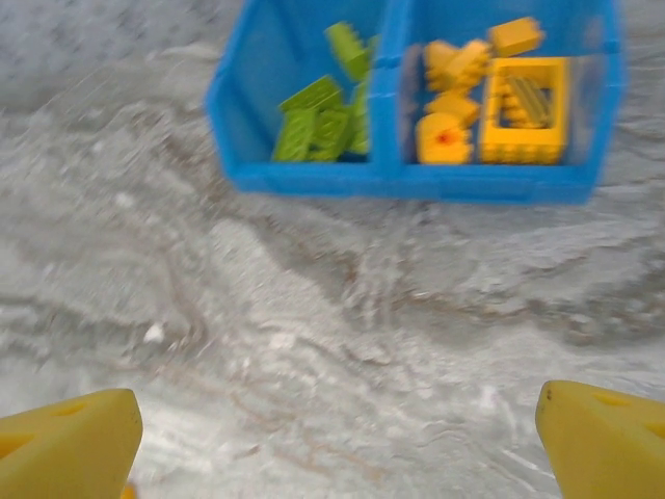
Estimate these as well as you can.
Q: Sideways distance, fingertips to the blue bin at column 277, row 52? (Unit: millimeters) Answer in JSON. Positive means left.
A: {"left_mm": 59}
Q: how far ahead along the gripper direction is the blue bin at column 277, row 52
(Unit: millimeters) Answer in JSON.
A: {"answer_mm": 409}
